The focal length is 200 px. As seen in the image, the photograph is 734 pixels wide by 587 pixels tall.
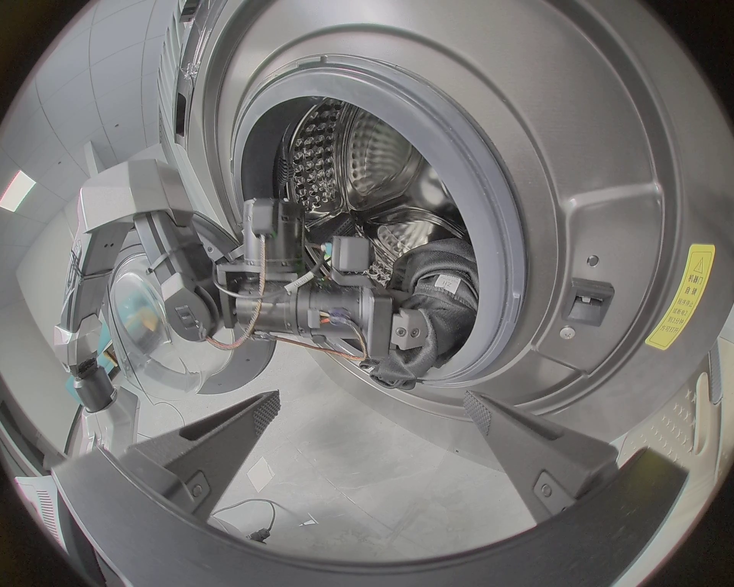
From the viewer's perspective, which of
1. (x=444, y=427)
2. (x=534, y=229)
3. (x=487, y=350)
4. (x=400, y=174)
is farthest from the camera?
(x=400, y=174)

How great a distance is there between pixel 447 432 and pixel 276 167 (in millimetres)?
458

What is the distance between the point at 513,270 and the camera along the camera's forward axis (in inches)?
3.07

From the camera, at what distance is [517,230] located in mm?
68

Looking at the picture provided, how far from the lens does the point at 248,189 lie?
0.653 ft

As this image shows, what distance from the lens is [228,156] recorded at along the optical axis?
17.2 centimetres

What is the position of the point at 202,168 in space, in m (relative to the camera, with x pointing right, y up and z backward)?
(-0.269, 0.202, -0.231)

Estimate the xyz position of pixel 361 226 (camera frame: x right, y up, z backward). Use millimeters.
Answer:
(-15, 180, -525)

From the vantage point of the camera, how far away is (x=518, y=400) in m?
0.129

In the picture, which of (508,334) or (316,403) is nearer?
(508,334)

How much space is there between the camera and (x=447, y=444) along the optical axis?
1.061 feet

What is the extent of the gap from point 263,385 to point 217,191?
767 millimetres

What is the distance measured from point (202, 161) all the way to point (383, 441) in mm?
692

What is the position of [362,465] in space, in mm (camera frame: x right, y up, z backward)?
(-11, -433, -401)

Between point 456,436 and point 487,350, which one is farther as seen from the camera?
point 456,436

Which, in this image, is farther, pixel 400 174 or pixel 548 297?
pixel 400 174

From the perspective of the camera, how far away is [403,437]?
0.433m

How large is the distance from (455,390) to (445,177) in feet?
0.652

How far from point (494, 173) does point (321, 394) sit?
714mm

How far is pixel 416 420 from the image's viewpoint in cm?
32.2

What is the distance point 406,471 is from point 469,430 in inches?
11.00

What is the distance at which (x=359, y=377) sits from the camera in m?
0.356

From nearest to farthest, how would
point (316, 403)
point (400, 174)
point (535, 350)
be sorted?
point (535, 350) < point (400, 174) < point (316, 403)
